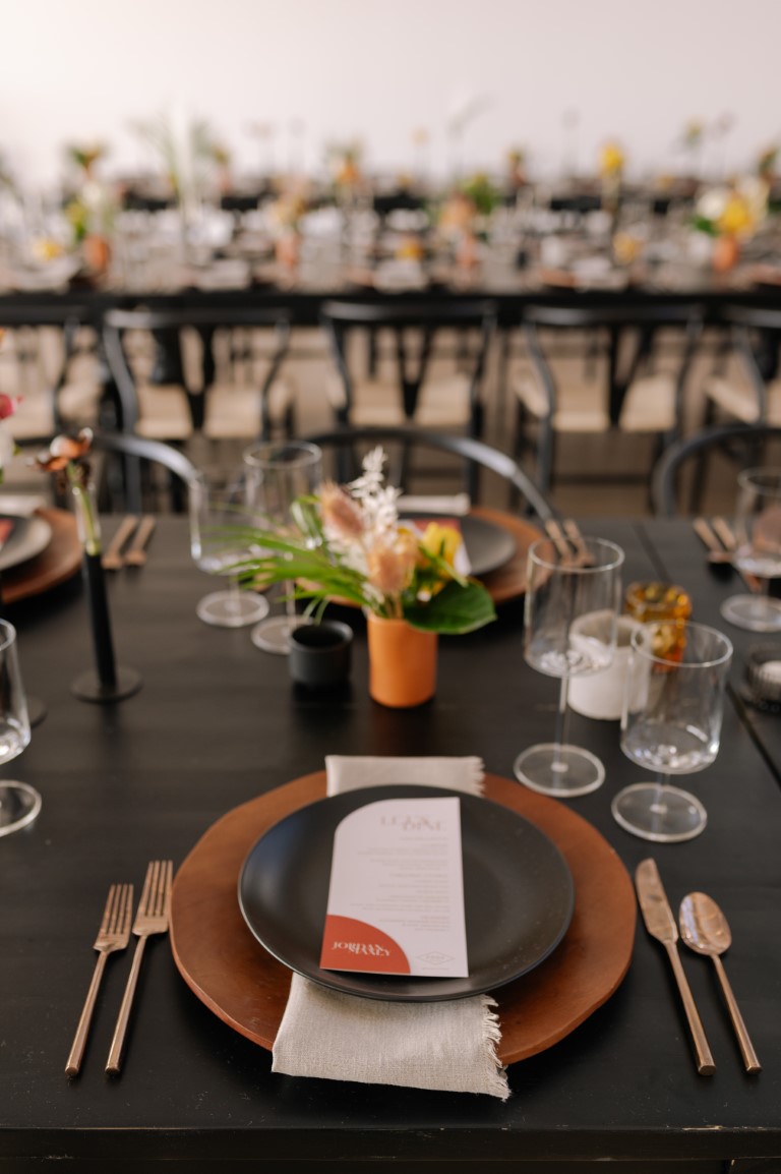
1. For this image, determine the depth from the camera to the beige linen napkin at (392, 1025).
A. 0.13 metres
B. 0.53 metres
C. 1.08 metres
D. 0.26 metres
C
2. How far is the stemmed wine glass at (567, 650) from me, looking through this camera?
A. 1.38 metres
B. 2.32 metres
A
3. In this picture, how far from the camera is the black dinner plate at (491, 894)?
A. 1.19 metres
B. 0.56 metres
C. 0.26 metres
A
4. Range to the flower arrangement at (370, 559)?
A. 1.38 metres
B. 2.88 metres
A
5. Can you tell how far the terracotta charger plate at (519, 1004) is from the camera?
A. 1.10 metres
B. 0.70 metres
A
